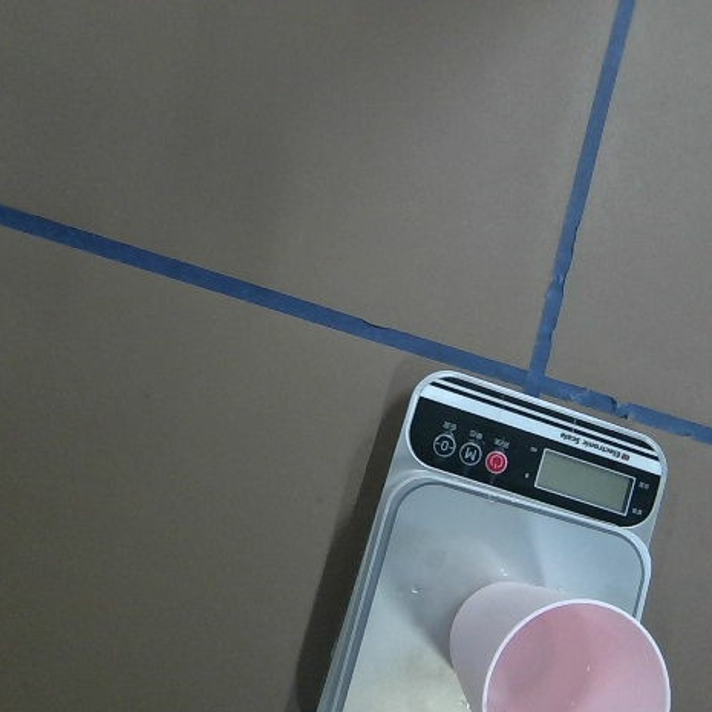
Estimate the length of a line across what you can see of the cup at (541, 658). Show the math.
Actual size ~ 9.1 cm
Edge pixels: (450, 658), (662, 658)
Size in the image = 662 - 450 = 212 px
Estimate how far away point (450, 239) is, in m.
0.399
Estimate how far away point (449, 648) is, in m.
0.354
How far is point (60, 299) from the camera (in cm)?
36.2
